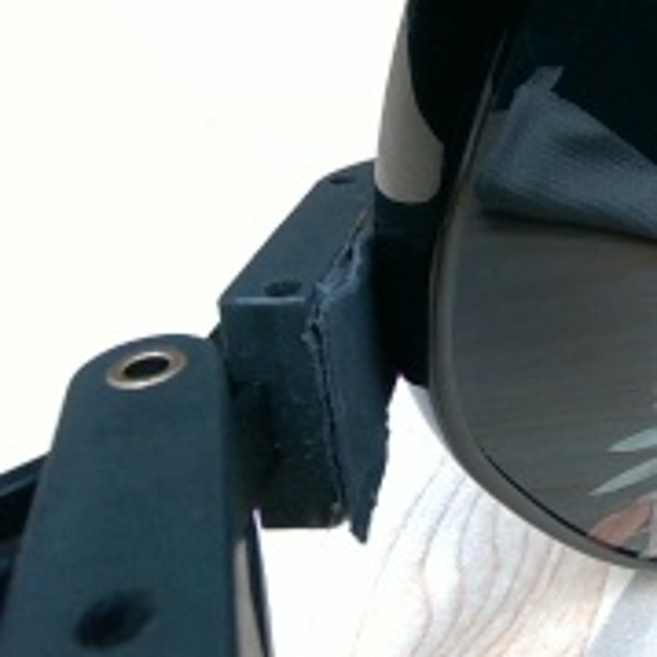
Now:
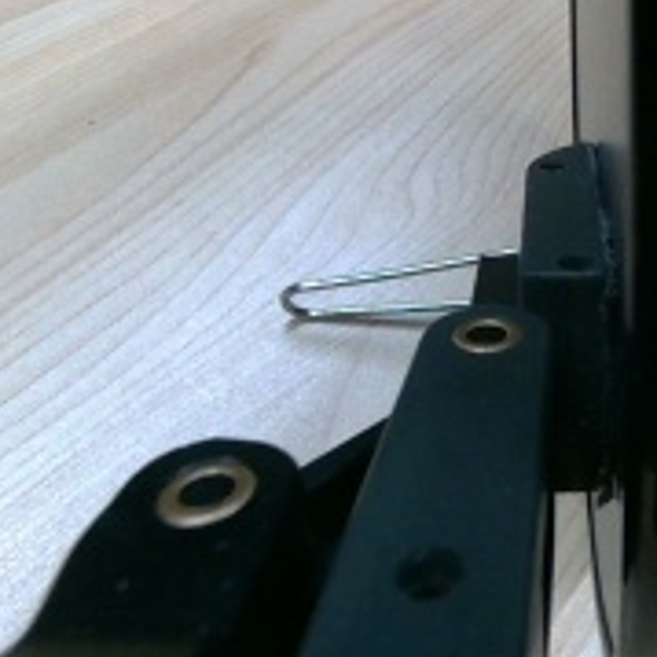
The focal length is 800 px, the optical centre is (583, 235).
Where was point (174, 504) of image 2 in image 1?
on the gripper
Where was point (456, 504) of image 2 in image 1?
on the gripper
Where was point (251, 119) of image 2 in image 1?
hidden
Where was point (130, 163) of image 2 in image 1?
hidden
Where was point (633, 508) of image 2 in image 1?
on the gripper
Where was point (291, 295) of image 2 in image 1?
out of view
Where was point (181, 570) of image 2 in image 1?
on the gripper
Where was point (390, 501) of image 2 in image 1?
on the gripper
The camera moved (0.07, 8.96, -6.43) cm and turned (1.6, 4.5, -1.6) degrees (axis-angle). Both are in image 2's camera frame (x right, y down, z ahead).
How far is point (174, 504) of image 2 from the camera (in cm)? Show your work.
Match in image 1: it moves with the camera, so can't triangulate
Depth: about 6.1 cm
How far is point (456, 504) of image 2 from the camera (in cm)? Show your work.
Match in image 1: it moves with the camera, so can't triangulate
Depth: about 5.8 cm
